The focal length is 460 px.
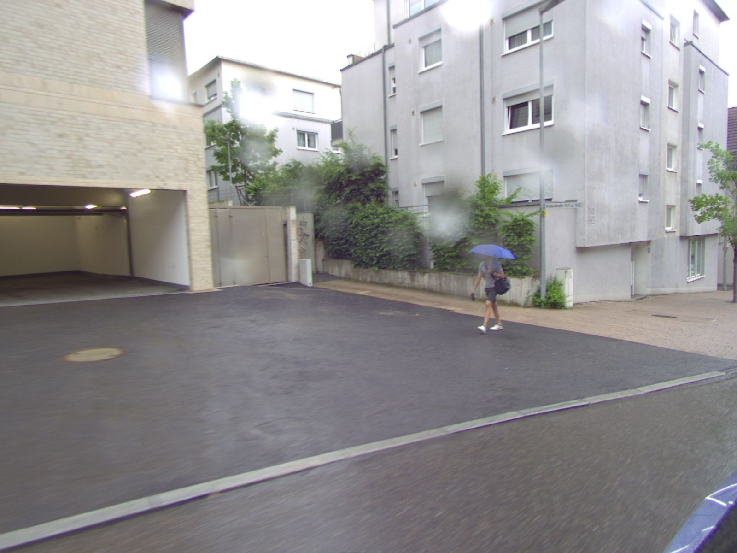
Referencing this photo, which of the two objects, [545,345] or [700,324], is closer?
[545,345]

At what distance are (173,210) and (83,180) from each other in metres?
2.67

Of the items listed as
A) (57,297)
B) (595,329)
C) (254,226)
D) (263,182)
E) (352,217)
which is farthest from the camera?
(263,182)

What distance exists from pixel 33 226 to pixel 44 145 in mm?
12982

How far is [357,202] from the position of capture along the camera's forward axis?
1833cm

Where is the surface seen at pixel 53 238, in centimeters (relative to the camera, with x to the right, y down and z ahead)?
(-1436, -166, 2037)

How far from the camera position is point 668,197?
21152 mm

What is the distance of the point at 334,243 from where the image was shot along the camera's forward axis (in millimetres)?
19075

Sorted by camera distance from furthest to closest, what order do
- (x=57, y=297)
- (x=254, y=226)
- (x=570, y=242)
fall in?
(x=254, y=226)
(x=570, y=242)
(x=57, y=297)

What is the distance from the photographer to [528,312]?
39.4 feet

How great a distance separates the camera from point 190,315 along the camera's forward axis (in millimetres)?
8881

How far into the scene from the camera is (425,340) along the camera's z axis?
810cm

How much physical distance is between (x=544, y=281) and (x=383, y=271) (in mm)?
5943

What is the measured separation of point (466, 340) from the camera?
840 centimetres

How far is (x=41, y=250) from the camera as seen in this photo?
20.1 metres

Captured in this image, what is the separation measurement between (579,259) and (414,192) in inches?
264

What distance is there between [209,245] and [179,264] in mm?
1119

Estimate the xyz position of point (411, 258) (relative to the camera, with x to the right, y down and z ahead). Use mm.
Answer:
(1528, -632, 16546)

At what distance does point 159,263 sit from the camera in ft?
44.8

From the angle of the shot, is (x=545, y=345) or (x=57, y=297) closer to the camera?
(x=545, y=345)

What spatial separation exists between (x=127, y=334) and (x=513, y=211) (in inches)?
438

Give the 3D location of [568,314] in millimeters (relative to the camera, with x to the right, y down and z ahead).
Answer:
(5144, 939, 11998)

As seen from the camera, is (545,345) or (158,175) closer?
(545,345)
